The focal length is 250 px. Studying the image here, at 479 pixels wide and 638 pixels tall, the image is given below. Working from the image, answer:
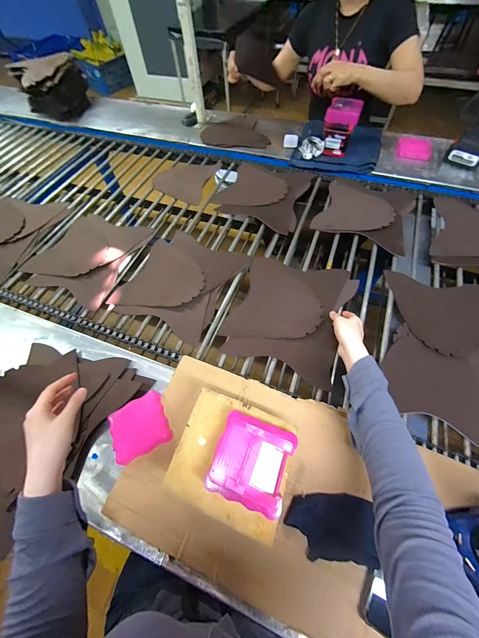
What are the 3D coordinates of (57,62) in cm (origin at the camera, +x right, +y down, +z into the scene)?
(-77.7, -109.8, 106.2)

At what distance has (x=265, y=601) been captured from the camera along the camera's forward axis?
0.365 m

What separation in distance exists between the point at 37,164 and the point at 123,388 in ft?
3.572

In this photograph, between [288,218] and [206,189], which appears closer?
[288,218]

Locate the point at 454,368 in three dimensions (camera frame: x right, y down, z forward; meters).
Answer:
(0.464, 0.107, 0.530)

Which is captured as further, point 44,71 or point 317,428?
point 44,71

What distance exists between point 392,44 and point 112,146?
1100 mm

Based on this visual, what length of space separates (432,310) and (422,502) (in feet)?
1.576

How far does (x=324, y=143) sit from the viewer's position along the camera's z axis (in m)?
0.893

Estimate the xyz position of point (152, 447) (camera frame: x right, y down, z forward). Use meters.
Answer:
(-0.165, 0.245, 0.467)

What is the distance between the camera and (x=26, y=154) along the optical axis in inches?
41.26

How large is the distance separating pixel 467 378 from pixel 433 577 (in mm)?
432

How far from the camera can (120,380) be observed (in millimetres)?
545

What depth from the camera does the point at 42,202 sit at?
868 mm

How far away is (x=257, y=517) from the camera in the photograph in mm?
336

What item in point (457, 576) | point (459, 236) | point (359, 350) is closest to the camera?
point (457, 576)

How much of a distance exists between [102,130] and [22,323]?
3.324ft

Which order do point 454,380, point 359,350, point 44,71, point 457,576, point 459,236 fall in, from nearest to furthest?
point 457,576
point 359,350
point 454,380
point 459,236
point 44,71

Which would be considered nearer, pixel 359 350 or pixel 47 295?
pixel 359 350

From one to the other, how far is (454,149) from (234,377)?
3.507 feet

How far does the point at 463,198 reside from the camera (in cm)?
80.8

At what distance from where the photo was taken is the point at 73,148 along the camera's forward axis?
3.531 feet

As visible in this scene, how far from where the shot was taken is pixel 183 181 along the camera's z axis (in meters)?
0.926
